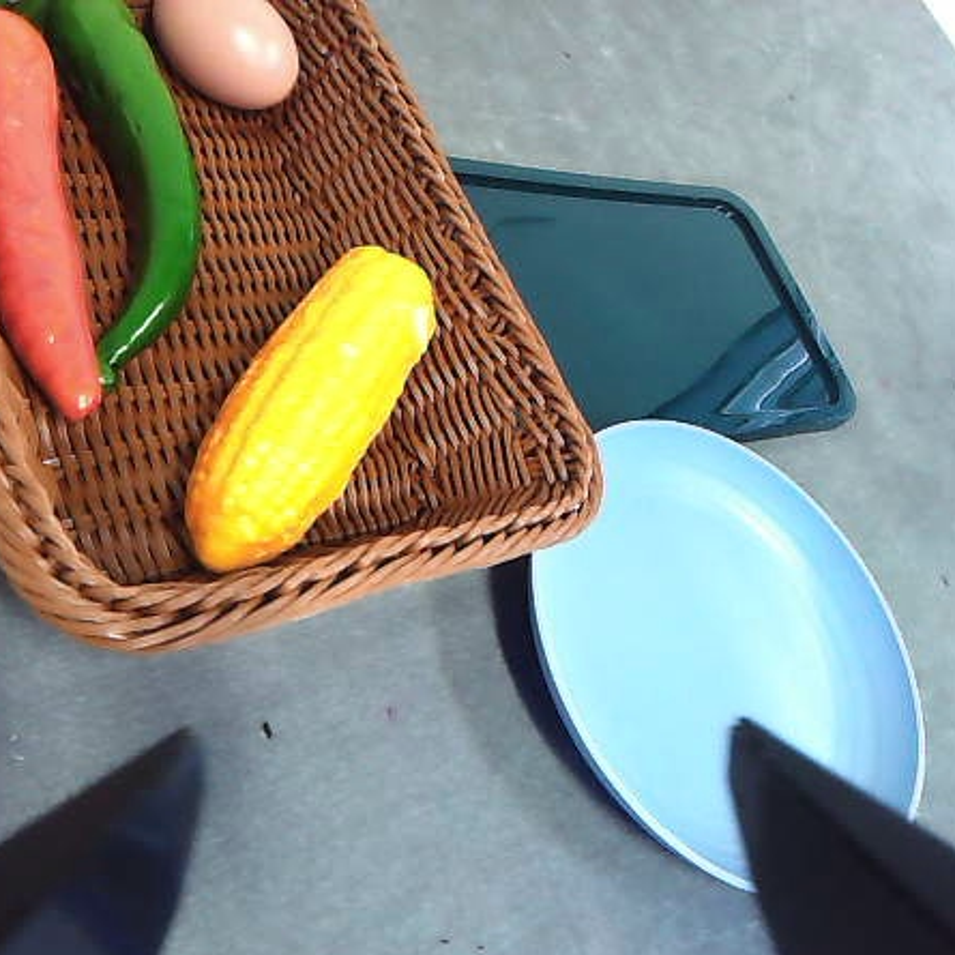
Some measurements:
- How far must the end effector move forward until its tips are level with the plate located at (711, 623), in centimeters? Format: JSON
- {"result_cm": 27.7}
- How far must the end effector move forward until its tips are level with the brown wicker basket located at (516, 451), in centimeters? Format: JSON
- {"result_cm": 23.1}
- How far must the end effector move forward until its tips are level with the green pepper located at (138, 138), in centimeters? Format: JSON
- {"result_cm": 25.7}
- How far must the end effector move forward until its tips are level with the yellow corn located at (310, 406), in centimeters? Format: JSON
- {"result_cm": 18.7}
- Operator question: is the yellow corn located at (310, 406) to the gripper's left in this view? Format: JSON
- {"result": true}
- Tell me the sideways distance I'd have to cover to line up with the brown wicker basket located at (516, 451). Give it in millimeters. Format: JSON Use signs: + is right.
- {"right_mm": 16}
